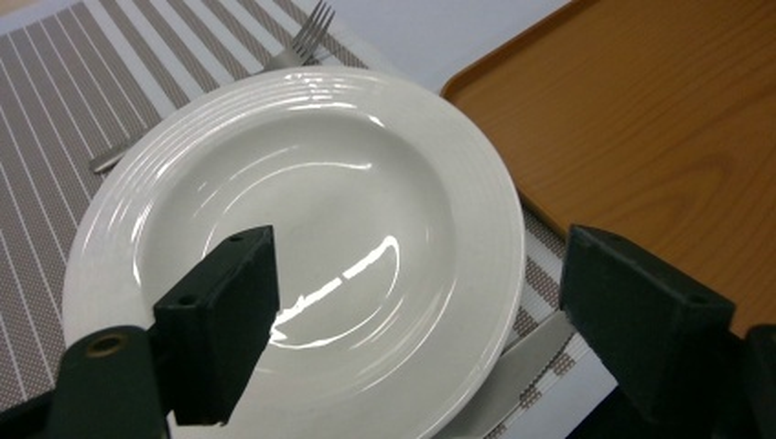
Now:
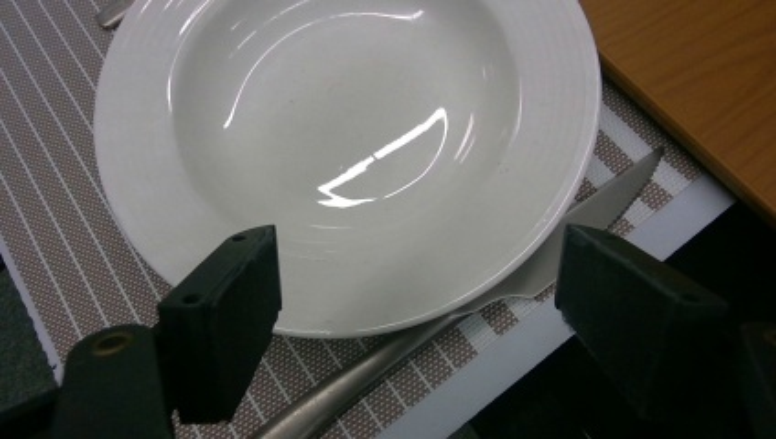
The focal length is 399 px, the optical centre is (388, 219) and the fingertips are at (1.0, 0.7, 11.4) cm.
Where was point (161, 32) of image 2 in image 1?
[143, 183]
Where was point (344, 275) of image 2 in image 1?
[288, 425]
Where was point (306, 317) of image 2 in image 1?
out of view
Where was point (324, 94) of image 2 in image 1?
[286, 234]
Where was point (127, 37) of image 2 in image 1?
[118, 179]
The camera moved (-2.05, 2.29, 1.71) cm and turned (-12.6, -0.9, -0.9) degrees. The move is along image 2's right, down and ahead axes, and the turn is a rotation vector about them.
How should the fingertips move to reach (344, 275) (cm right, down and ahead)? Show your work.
Same point in image 1: (288, 425)
Lens distortion: small
Corrected for the turn = (288, 425) rotated by (12.6, 0.9, 0.9) degrees = (300, 322)
Parallax in y = 322 - 275 = 47 px
Pixels from centre = 322 - 219 = 103 px
Depth = (focal length · move down - pixels from centre · move ahead) / parallax = (399 · 2.29 - 103 · 1.71) / 47 = (913.71 - 176.13) / 47 = 737.58 / 47 = 15.7 cm
Right of the camera = (x - centre x) · depth / focal length = (344 - 388) · 15.7 / 399 = -1.7 cm
Down from the camera = (y - centre y) · depth / focal length = (275 - 219) · 15.7 / 399 = 2.2 cm
Offset = (right, down, depth) - fingertips = (-1.7, 2.2, 15.7) - (1.0, 0.7, 11.4) = (-2.7, 1.5, 4.3) cm
Between the fingers? no
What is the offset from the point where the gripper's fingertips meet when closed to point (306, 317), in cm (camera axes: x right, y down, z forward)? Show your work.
Same point in image 1: out of view, so can't triangulate
Depth by eye ≈ 14.2 cm
Right of the camera = (x - centre x) · depth / focal length = (306 - 388) · 14.2 / 399 = -2.9 cm
Down from the camera = (y - centre y) · depth / focal length = (317 - 219) · 14.2 / 399 = 3.5 cm
Offset = (right, down, depth) - fingertips = (-2.9, 3.5, 14.2) - (1.0, 0.7, 11.4) = (-3.9, 2.8, 2.8) cm
Between the fingers? no
